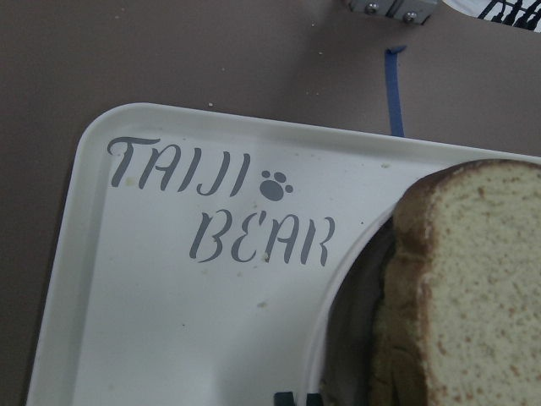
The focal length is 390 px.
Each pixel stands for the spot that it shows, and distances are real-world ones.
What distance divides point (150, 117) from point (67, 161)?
5.1cm

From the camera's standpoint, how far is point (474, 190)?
10.0 cm

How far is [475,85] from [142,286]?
282 mm

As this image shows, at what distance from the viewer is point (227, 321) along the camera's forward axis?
19.9 centimetres

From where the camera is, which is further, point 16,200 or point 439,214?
point 16,200

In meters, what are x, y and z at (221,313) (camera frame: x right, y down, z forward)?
(-0.025, 0.055, 0.200)

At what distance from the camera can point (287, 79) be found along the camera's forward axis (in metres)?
0.26

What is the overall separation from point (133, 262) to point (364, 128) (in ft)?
0.55

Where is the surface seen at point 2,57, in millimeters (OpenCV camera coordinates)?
(-152, -83, 221)

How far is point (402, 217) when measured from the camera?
0.11 meters

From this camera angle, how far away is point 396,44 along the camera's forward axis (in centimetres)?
30.1

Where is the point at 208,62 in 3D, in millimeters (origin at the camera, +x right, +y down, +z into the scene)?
(-40, -92, 253)

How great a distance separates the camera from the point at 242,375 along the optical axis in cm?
19.2

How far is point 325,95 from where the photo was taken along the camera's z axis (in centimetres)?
26.6

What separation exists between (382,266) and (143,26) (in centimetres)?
21.3

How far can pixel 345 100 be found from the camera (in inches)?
10.59

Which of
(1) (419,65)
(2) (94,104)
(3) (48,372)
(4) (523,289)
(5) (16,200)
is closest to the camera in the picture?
(4) (523,289)

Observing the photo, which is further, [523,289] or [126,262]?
[126,262]

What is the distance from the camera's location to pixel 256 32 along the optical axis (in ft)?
0.89

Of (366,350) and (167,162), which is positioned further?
(167,162)

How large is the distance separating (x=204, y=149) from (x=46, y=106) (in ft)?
0.29

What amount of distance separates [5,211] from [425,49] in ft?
0.99

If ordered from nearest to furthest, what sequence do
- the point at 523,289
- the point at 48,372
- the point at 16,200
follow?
the point at 523,289 < the point at 48,372 < the point at 16,200
